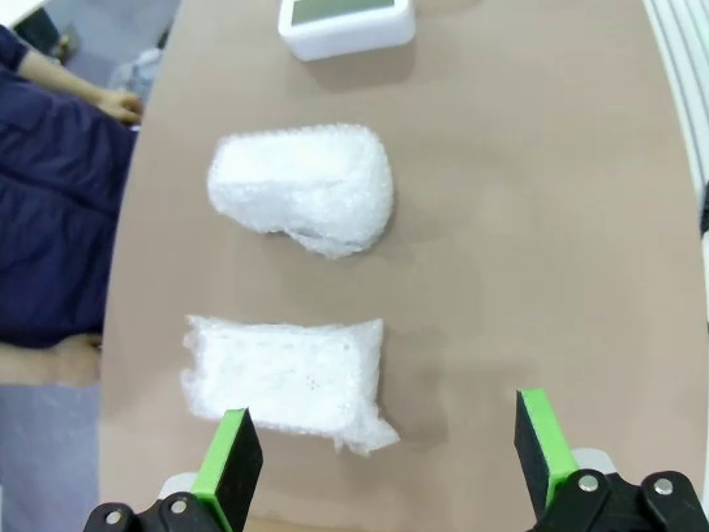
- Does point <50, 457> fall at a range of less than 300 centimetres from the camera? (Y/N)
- Y
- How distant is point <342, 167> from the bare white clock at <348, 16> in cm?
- 19.4 centimetres
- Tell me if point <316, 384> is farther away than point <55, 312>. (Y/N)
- N
